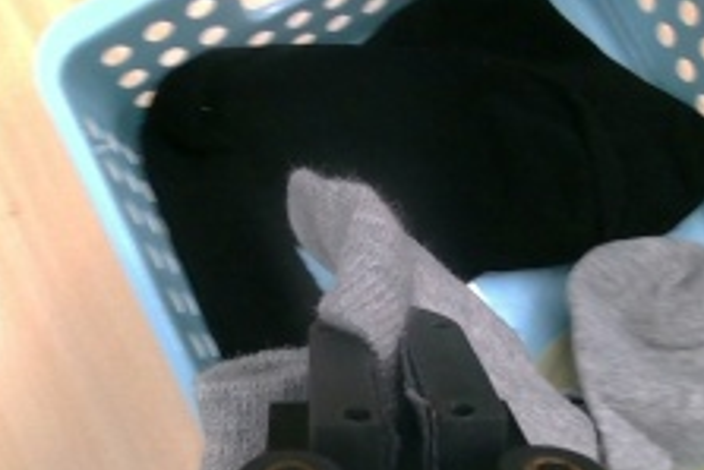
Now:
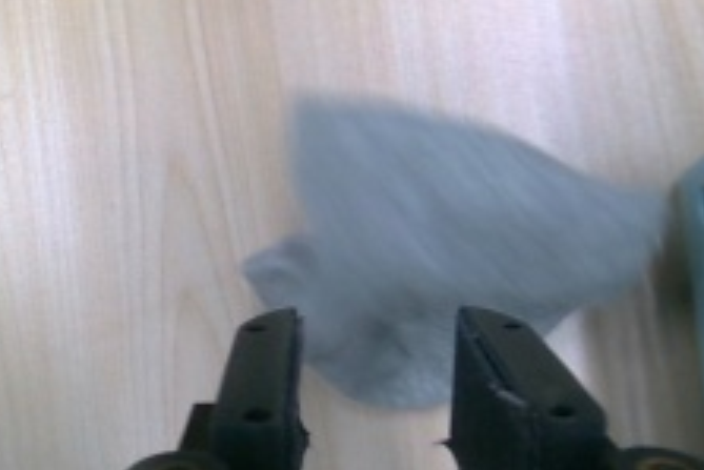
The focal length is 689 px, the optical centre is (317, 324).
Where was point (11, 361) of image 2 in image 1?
out of view
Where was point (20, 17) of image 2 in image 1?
out of view
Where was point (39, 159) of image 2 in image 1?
out of view
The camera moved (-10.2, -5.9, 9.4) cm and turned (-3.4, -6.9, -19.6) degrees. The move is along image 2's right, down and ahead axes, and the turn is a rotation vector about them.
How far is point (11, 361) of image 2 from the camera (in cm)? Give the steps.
In image 1: out of view, so can't triangulate
Depth by eye ≈ 21.5 cm
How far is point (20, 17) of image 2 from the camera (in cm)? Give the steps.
In image 1: out of view, so can't triangulate
Depth by eye ≈ 21.8 cm
